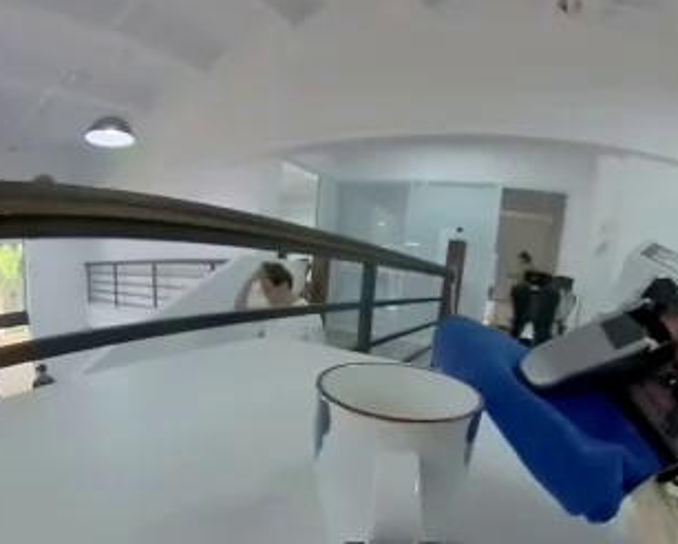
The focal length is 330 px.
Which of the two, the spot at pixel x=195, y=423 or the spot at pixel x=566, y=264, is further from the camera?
the spot at pixel x=566, y=264
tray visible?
No.
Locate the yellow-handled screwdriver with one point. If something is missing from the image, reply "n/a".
n/a
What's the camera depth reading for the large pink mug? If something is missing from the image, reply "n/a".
n/a
